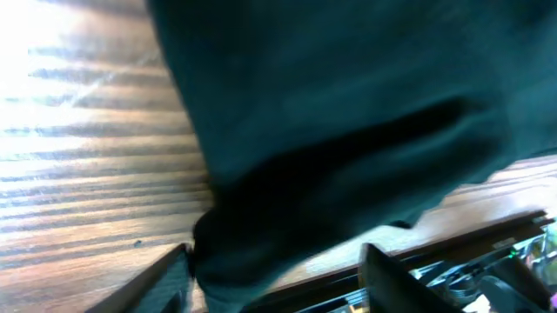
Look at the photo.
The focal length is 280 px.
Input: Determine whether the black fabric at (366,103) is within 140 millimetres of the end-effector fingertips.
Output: yes
